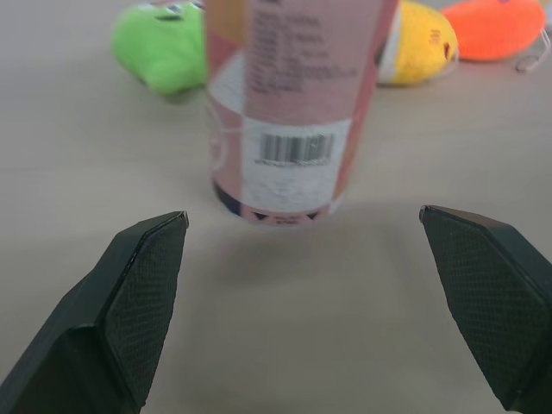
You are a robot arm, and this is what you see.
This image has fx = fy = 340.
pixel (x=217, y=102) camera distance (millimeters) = 120
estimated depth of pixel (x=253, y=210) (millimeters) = 141
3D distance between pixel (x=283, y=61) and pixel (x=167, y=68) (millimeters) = 125
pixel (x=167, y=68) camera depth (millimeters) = 198
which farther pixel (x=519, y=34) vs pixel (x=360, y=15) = pixel (x=519, y=34)
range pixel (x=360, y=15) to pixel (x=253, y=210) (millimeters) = 80
